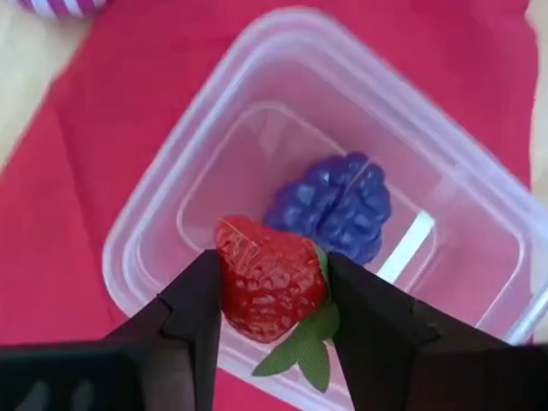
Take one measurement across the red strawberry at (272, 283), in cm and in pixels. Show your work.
Real span: about 2.9 cm
Opposite edges: (267, 228), (278, 337)
Apparent span = sqrt((278 - 267)^2 + (337 - 228)^2) = 110 px
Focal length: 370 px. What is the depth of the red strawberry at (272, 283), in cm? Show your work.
Distance from the camera = focal length * real span / apparent span = 370 * 2.9 / 110 = 9.8 cm
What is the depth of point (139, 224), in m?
0.126
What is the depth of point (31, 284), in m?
0.169
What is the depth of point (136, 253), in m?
0.132
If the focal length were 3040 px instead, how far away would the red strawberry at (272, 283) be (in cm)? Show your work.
Distance from the camera = focal length * real span / apparent span = 3040 * 2.9 / 110 = 80.1 cm
